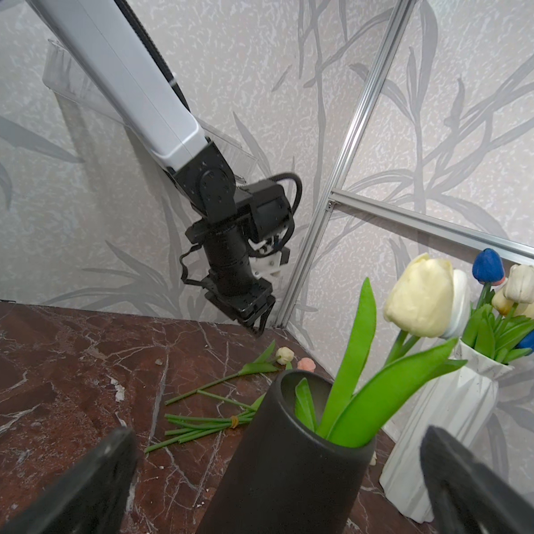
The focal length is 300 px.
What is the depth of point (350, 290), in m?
0.778
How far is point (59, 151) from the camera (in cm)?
54.6
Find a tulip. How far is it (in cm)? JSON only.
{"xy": [521, 286], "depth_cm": 35.7}
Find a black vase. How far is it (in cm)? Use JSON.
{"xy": [293, 477], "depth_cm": 16.6}
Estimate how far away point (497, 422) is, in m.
0.500
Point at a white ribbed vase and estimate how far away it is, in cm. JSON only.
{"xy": [456, 403], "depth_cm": 39.4}
